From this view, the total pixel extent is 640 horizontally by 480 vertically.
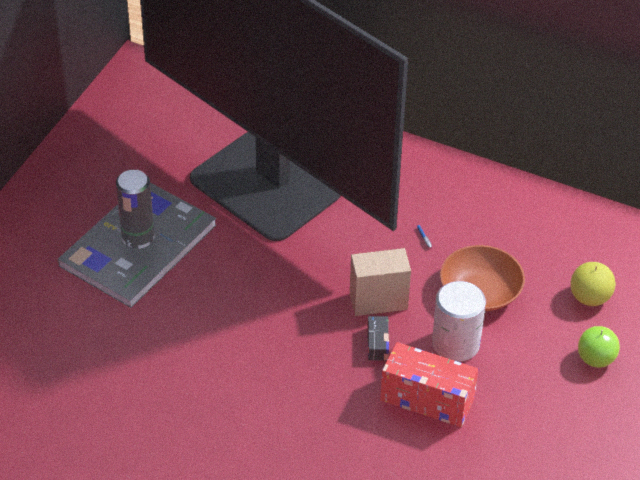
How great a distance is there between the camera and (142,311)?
2659 mm

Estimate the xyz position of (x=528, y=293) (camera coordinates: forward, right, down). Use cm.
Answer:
(269.5, 33.1, 8.5)

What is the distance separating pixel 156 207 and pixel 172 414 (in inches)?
16.19

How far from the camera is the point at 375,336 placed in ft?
8.512

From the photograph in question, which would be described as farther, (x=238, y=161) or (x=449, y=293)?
(x=238, y=161)

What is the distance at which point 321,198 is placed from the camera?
2817 millimetres

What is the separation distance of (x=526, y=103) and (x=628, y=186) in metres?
0.240

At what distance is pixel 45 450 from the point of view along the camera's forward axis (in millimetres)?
2477

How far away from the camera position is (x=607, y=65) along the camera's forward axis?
2893 millimetres

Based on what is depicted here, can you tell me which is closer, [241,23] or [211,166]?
[241,23]

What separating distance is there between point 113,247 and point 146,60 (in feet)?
1.186

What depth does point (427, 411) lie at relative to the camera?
2520 millimetres

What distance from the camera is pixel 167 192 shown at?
2811 millimetres

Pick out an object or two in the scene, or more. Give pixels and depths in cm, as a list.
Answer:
- box [428,384]: 247.7 cm

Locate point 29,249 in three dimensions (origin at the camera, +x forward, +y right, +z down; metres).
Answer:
(2.745, -0.469, 0.015)

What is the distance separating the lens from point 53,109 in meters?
2.914

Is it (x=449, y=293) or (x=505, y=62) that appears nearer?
(x=449, y=293)

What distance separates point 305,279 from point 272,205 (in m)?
0.163
